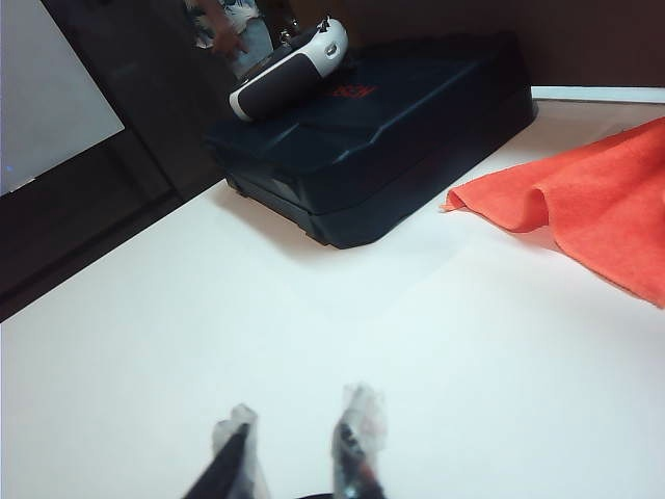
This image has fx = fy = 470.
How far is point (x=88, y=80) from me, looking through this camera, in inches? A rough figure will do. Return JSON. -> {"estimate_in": 79}
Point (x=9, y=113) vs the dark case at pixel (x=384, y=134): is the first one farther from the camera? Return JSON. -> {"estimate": true}
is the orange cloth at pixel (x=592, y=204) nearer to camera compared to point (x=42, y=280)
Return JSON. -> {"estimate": true}
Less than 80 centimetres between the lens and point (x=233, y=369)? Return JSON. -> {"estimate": true}
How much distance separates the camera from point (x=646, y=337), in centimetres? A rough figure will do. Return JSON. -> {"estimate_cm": 26}
